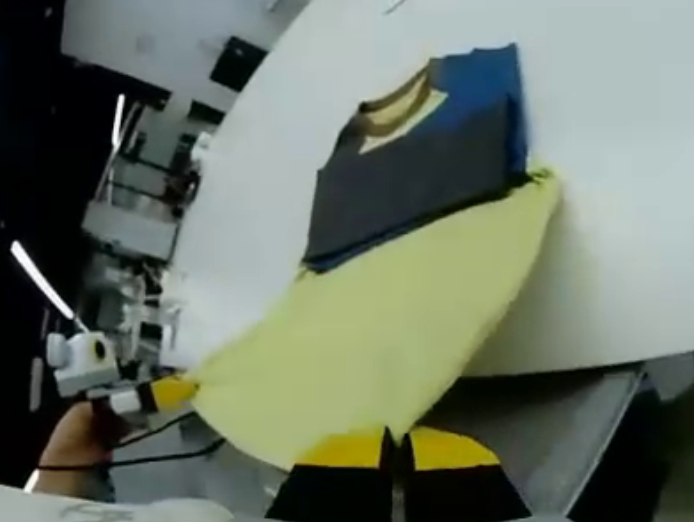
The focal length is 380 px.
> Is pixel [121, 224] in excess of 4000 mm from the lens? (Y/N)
Y.
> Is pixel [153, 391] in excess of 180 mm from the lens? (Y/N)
Y.
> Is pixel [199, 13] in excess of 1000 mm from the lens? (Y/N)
Y.
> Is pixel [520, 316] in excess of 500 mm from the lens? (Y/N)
N.
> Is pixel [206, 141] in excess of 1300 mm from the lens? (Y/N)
Y.
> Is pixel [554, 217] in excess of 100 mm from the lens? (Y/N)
Y.
